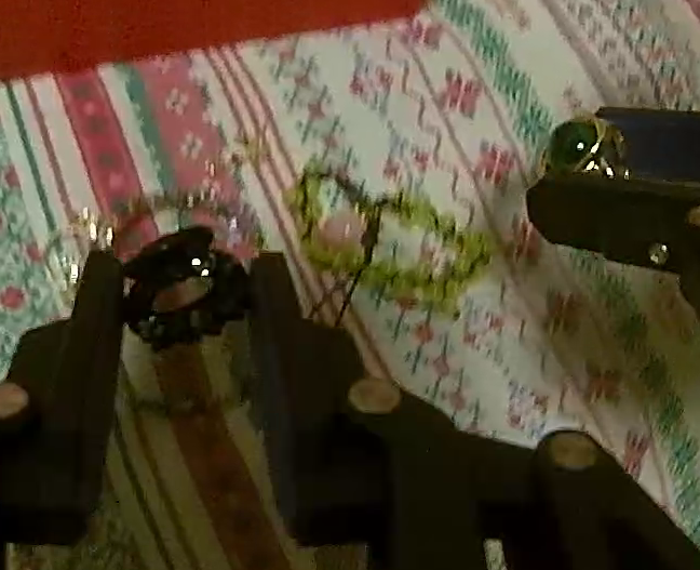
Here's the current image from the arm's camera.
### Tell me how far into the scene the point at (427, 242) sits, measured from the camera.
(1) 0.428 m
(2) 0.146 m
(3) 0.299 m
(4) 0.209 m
4

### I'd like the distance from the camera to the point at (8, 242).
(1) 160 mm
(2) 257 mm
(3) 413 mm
1

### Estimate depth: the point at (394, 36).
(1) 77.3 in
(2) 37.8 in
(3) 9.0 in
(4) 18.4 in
3

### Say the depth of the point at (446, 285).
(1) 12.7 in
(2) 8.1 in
2

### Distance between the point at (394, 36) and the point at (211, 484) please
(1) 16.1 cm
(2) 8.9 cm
1

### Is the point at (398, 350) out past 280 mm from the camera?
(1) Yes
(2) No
2

